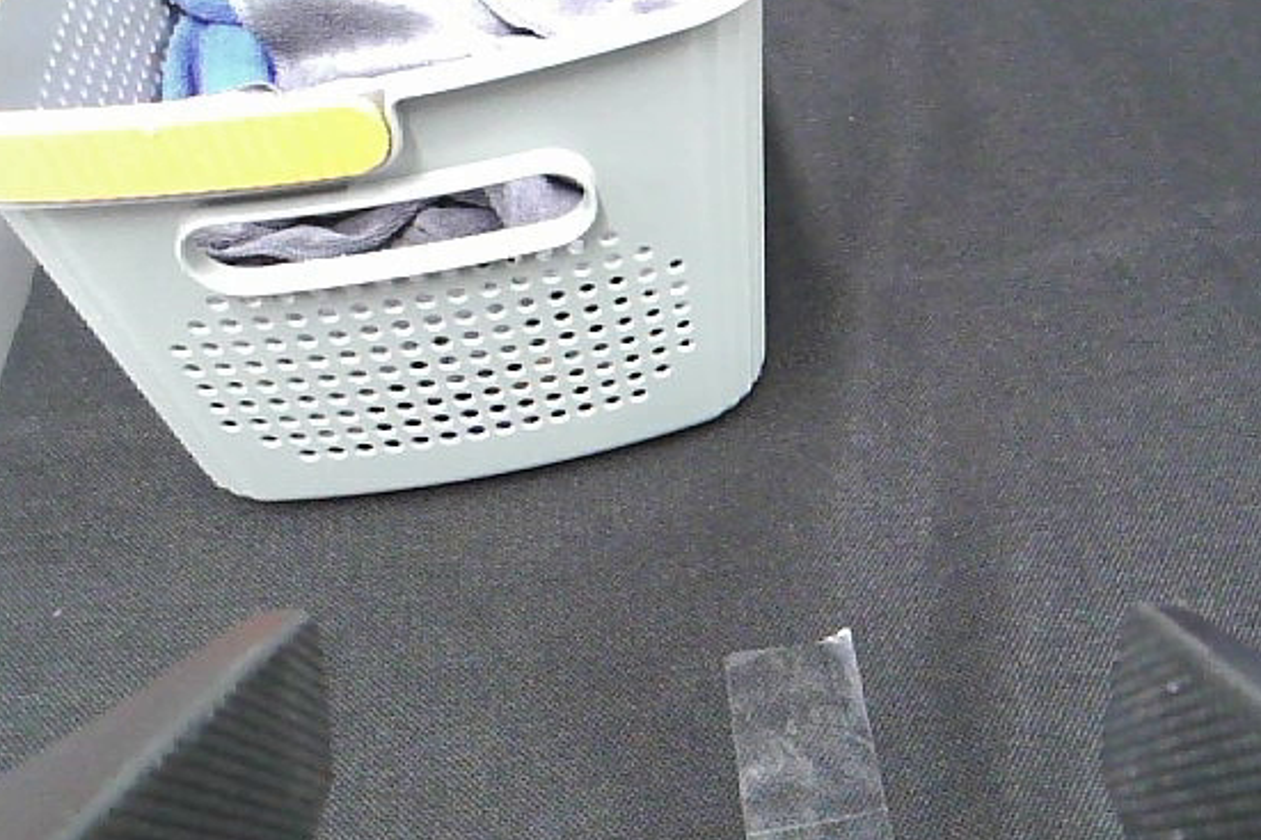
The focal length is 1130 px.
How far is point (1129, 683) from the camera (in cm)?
11.7
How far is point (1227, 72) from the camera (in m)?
0.582
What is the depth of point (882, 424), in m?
0.454
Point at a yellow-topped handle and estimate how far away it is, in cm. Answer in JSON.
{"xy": [195, 143], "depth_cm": 30.2}
